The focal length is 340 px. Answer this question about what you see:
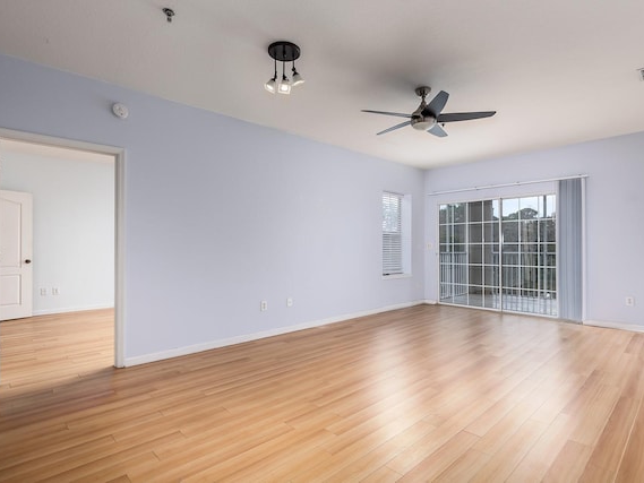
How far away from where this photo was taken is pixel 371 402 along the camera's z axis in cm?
270

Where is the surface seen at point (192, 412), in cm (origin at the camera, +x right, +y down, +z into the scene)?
(-96, 128, 260)

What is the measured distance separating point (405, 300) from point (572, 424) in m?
4.58

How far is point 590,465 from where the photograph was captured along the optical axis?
188cm

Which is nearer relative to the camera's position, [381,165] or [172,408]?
[172,408]

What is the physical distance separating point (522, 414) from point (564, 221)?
4235 mm

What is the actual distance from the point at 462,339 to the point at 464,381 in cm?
149

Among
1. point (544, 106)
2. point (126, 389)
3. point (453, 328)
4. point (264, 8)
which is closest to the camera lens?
point (264, 8)

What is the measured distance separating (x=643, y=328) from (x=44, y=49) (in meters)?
7.71

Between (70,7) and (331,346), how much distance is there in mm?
3890

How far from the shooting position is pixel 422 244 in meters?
7.29

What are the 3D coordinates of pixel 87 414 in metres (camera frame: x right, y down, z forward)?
(-1.72, 1.28, 2.59)

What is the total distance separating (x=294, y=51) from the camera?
112 inches

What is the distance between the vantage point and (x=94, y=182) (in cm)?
682

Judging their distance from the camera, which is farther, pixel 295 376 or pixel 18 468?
pixel 295 376

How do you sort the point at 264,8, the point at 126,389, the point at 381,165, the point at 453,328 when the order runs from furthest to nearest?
the point at 381,165 > the point at 453,328 > the point at 126,389 > the point at 264,8

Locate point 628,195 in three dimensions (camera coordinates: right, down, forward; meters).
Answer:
(4.50, -0.68, 4.91)

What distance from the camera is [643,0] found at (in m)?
2.24

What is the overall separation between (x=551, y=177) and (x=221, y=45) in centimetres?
547

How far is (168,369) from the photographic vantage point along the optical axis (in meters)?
3.52

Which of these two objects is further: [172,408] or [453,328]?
[453,328]

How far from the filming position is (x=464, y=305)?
269 inches

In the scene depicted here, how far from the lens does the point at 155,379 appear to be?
3250 millimetres
